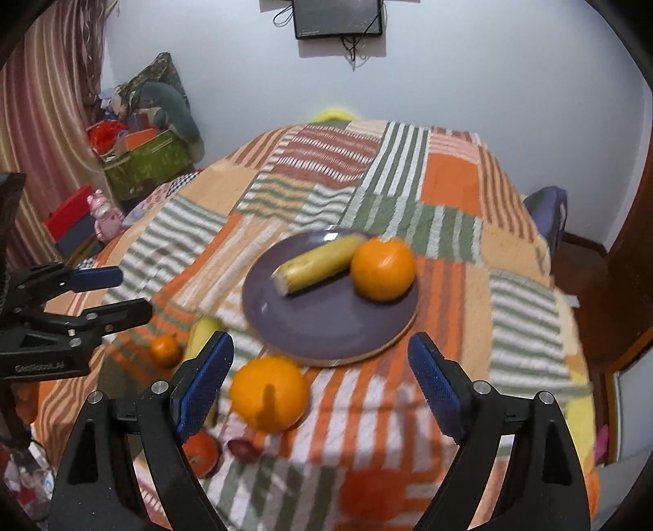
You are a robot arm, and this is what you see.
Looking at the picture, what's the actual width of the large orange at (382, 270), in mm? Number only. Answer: 65
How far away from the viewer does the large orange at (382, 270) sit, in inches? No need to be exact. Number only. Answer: 9
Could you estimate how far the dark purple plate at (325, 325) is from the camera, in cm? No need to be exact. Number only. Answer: 24
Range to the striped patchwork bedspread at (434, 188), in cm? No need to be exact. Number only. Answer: 39
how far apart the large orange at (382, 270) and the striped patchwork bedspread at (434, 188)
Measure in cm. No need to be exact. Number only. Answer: 25
